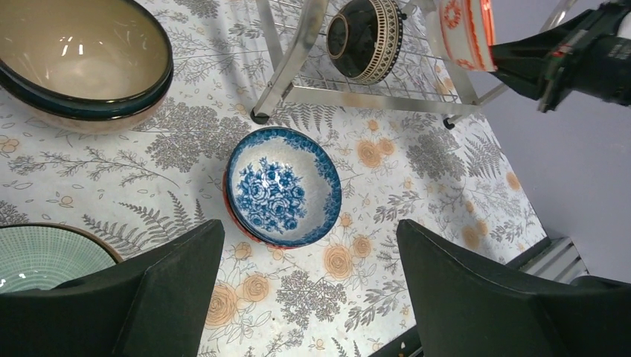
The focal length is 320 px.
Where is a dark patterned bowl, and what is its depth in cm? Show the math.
Pixel: (364, 33)
Opposite edges: (327, 42), (401, 42)
Apparent size = 401 - 327 = 74 px
True size: about 9.2 cm
Depth = focal length * true size / apparent size = 320 * 9.2 / 74 = 39.8 cm
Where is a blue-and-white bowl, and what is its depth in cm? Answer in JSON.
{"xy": [283, 187], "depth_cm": 35.2}
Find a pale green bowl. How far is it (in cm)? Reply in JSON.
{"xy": [51, 253], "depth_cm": 21.0}
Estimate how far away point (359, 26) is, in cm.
37.8
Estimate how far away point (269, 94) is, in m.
0.356
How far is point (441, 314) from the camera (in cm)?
10.1
